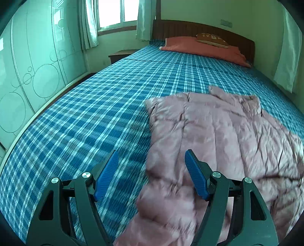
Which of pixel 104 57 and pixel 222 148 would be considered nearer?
pixel 222 148

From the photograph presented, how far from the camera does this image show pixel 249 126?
181 millimetres

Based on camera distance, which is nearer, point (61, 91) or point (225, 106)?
point (225, 106)

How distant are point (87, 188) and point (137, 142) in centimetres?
13.8

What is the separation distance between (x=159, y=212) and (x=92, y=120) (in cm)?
22.2

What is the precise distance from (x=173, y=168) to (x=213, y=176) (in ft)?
0.196

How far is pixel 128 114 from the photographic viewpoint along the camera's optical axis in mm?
249

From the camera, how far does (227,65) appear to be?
0.707 m

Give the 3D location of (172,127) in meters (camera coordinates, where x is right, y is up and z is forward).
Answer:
(0.030, -0.007, 0.177)

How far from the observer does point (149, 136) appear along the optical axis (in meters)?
0.205

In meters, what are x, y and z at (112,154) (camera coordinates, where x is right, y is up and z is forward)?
(-0.037, -0.029, 0.104)

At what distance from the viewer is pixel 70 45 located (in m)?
1.257

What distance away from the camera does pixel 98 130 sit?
0.214 metres

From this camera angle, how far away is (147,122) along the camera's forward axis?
0.230 m

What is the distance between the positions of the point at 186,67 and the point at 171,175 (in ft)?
1.747

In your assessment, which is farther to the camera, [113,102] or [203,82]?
[203,82]

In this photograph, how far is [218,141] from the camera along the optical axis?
0.516ft
